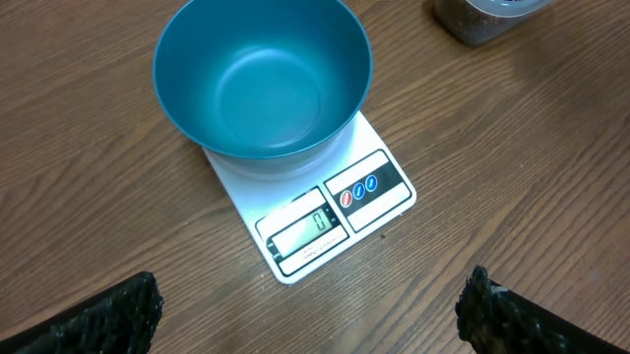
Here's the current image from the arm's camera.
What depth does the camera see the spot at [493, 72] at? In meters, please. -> Approximately 0.372 meters
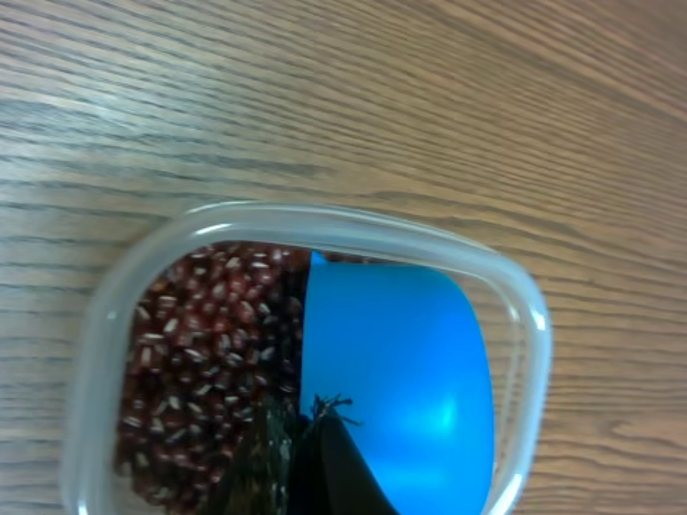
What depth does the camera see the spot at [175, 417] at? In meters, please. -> Approximately 0.141 meters
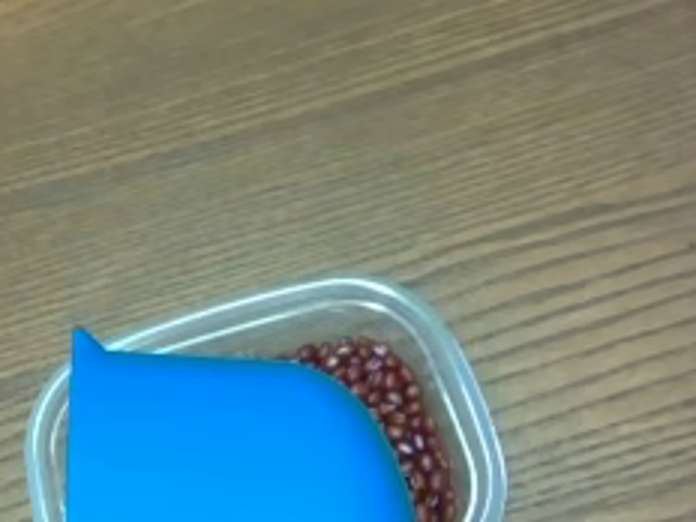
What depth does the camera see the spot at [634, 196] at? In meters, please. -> Approximately 0.455 meters
